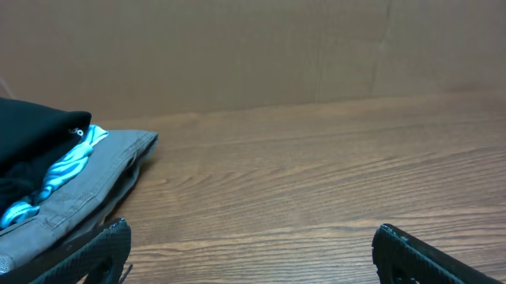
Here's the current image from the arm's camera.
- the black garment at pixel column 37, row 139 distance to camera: 284 mm.
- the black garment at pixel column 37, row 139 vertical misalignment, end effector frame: Down 49 mm.
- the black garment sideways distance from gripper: Left 242 mm.
